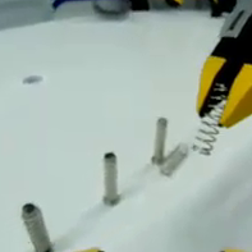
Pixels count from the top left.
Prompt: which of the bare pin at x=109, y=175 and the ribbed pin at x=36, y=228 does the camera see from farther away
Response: That would be the bare pin.

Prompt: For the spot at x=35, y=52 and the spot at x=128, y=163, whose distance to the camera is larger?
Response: I'd go with the spot at x=35, y=52.

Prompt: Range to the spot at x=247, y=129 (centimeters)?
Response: It's 39.3 cm away.

